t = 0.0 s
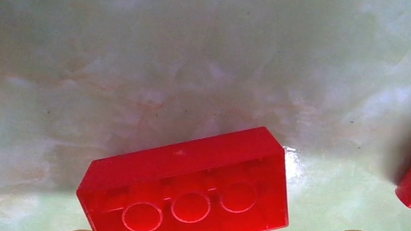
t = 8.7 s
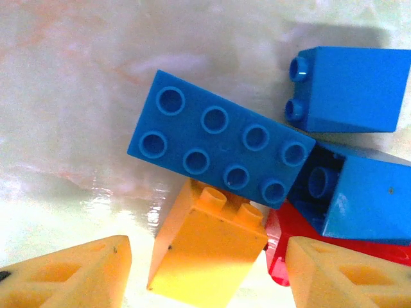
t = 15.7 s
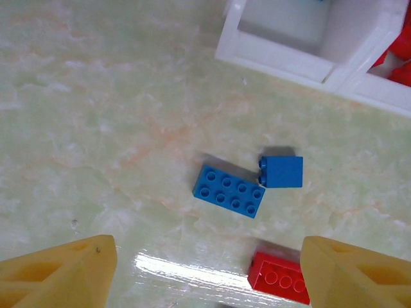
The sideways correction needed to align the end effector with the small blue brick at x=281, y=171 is 2.8 inches right.
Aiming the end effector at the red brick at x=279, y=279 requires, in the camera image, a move down.
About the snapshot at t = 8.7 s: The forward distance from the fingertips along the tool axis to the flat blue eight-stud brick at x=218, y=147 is 0.5 inches.
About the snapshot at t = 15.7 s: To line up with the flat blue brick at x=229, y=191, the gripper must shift right.
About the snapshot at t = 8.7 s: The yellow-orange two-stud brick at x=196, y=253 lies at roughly 3.5 inches from the camera.
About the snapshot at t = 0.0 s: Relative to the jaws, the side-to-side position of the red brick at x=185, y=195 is 0.4 inches left.
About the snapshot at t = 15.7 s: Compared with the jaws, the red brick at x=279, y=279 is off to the right.
